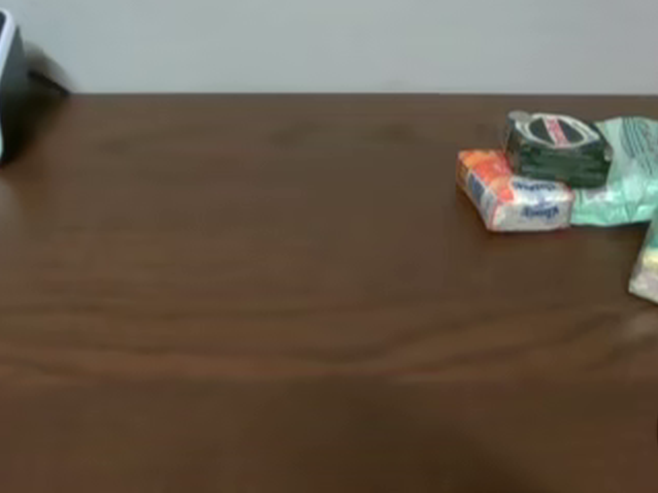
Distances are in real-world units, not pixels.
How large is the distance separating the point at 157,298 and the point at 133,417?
0.275 feet

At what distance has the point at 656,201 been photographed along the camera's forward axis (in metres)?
0.432

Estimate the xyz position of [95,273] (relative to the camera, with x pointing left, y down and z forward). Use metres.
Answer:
(0.136, 0.015, 0.387)

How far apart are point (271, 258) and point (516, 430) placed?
0.170 metres

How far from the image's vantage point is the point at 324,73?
60.4 centimetres

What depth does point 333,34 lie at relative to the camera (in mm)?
582

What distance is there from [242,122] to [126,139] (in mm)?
96

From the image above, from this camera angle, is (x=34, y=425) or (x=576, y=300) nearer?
(x=34, y=425)

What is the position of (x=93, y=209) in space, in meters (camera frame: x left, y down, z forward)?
(0.158, -0.025, 0.443)

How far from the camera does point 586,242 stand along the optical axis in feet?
1.421

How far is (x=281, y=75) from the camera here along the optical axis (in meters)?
0.602

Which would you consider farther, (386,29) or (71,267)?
(386,29)

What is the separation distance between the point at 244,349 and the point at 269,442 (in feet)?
0.191

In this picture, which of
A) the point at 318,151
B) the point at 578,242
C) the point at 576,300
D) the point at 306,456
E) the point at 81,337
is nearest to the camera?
the point at 306,456

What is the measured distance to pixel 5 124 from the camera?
0.471 metres

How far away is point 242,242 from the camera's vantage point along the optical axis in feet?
1.372

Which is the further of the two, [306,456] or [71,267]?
[71,267]

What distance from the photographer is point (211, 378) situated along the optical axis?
326 millimetres

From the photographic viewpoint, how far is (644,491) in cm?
28.6

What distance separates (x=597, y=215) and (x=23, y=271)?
0.357 metres

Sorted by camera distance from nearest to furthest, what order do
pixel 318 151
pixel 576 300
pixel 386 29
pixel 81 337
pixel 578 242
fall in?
pixel 81 337, pixel 576 300, pixel 578 242, pixel 318 151, pixel 386 29

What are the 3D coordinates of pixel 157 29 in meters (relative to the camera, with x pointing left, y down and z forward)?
(0.151, -0.190, 0.569)

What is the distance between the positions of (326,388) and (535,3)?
16.49 inches
